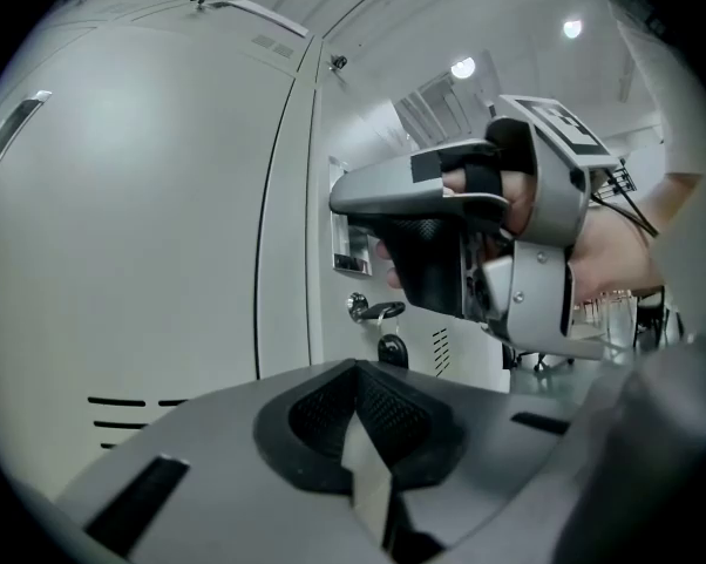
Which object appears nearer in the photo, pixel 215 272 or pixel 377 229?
pixel 215 272

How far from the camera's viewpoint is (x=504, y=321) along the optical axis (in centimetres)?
6.7

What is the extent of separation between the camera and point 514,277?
6.4 centimetres

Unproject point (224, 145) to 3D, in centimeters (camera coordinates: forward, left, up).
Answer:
(8.1, 8.3, 8.7)

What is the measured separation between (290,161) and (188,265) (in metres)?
0.105

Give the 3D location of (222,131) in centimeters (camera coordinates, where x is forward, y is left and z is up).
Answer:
(8.0, 8.9, 10.1)

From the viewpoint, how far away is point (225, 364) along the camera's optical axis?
2.74 inches

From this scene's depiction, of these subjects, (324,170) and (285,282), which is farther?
(324,170)

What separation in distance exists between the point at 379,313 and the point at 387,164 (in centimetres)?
10.3

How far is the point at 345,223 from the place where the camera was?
0.476ft

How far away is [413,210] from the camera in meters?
0.091

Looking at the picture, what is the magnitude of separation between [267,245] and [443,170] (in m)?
0.109

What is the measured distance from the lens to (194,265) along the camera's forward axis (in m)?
0.067

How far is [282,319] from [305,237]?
0.058 meters

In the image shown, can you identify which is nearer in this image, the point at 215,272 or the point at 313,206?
the point at 215,272

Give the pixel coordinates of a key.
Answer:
(371, 311)

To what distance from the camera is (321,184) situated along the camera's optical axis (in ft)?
0.436

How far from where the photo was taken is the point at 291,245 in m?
0.109
